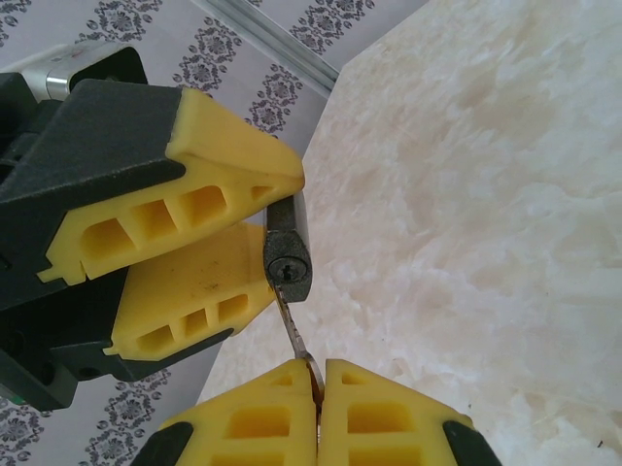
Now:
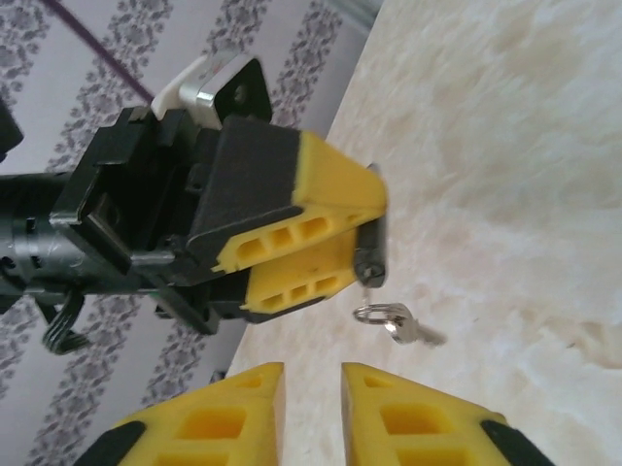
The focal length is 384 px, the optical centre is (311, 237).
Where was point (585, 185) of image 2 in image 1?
[582, 242]
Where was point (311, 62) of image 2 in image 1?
[271, 121]
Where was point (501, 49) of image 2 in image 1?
[466, 104]
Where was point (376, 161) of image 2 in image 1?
[340, 219]
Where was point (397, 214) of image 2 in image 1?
[366, 275]
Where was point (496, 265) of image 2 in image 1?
[487, 336]
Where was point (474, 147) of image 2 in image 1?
[448, 202]
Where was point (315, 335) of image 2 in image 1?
hidden
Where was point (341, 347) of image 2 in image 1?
hidden
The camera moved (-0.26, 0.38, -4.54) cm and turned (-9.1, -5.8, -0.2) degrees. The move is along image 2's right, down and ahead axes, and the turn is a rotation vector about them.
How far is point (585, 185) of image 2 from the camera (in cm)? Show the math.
In image 1: (582, 242)
Lens distortion: small
Without the rotation = (582, 242) rotated by (9.1, 5.8, 0.2) degrees = (649, 180)
Shift in x = 649 - 585 = 64 px
Pixels from centre = 649 - 311 = 338 px
Depth = (focal length * move right - pixels from centre * move ahead) / shift = (384 * (-0.26) - 338 * (-4.54)) / 64 = (-99.84 - (-1534.52)) / 64 = 1434.68 / 64 = 22.4 cm
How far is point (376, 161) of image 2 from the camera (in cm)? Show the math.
In image 1: (340, 219)
Lens distortion: small
Without the rotation = (340, 219) rotated by (9.1, 5.8, 0.2) degrees = (381, 156)
Shift in x = 381 - 376 = 5 px, too small to triangulate
Estimated depth: about 46.7 cm
